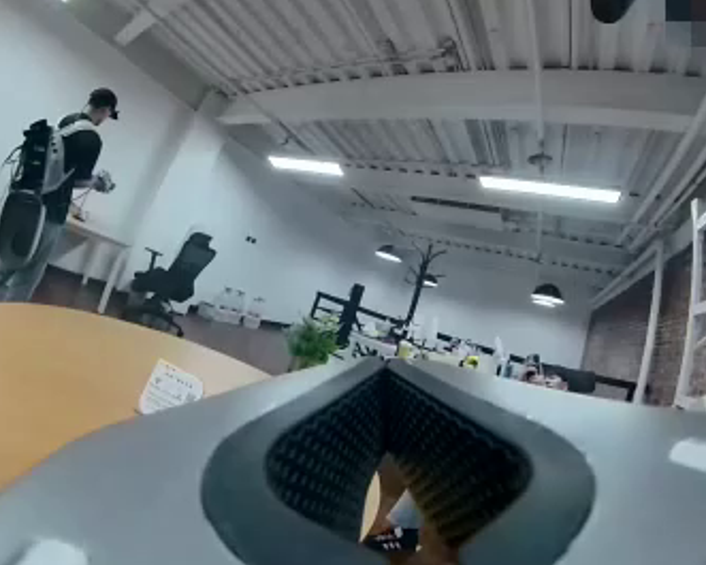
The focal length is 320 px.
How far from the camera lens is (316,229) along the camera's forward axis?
6374 mm

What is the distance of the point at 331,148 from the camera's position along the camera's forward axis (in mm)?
4744

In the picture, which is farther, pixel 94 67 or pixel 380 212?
pixel 380 212

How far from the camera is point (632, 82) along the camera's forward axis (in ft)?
4.90

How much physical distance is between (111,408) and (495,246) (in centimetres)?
539.5

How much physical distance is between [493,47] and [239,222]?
15.275 feet

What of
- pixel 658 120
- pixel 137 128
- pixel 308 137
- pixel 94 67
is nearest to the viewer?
pixel 658 120

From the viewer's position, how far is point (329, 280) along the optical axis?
6793mm

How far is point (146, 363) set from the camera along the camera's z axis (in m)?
0.89

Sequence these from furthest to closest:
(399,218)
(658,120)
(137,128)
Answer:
(399,218) > (137,128) > (658,120)

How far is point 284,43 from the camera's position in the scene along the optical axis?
2564 millimetres

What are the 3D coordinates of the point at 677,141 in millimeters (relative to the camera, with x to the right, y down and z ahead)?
(2918, -1075, 1880)

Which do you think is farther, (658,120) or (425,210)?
(425,210)

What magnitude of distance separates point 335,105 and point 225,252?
10.916 feet

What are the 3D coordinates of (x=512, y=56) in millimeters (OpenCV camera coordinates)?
(1231, -1679, 1867)

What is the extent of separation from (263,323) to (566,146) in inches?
226.23

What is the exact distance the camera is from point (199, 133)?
399.5 centimetres

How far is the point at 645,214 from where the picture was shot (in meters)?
2.87

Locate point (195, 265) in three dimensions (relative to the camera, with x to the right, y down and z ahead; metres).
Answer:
(-1.908, -0.146, 3.764)

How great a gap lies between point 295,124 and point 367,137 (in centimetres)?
115.0

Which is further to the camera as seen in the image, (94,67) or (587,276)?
(587,276)

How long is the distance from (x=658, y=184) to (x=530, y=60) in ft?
5.35

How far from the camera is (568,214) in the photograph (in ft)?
11.60
